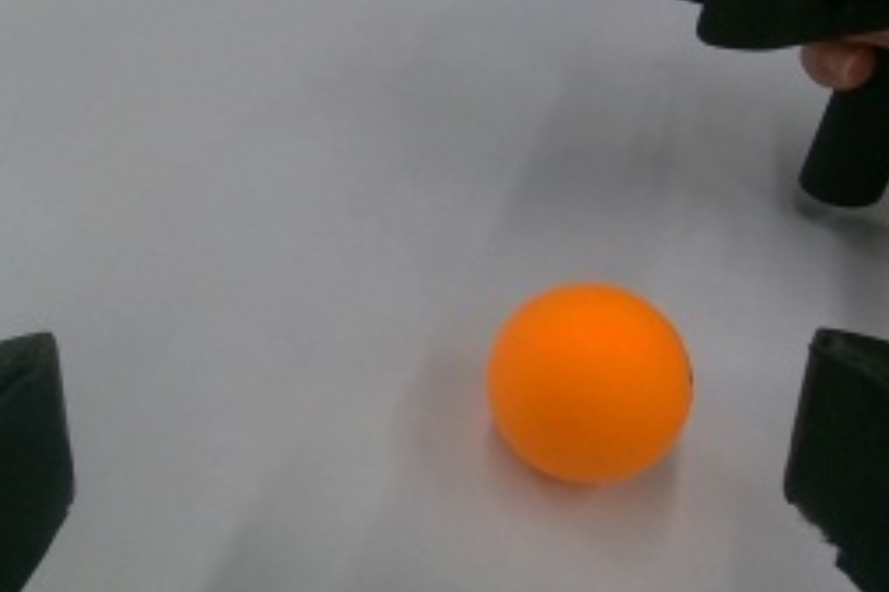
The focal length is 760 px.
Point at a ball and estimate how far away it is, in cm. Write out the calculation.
Pixel: (586, 380)
Endpoints: (488, 385), (691, 385)
Span in pixels = 691 - 488 = 203 px
True span ≈ 3.8 cm
Distance from the camera = focal length · true span / span in pixels = 760 · 3.8 / 203 = 14.2 cm
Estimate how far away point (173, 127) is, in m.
0.25
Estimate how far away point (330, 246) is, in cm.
21.1
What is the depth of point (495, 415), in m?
0.16
